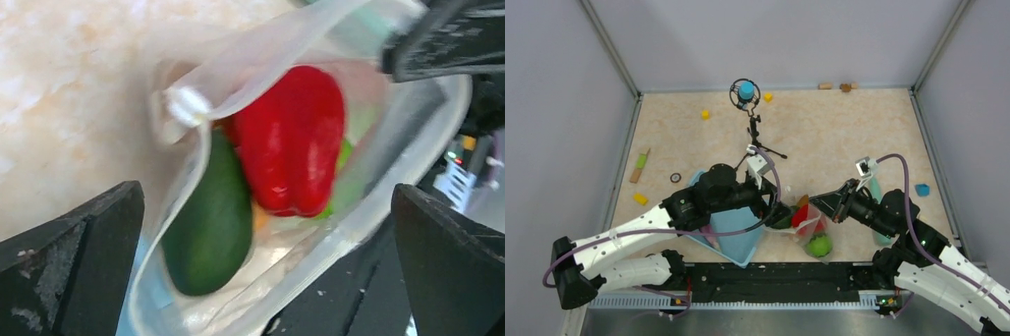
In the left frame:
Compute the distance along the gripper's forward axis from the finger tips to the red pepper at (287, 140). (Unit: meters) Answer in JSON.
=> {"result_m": 0.084}
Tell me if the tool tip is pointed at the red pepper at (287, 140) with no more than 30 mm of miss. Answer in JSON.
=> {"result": false}
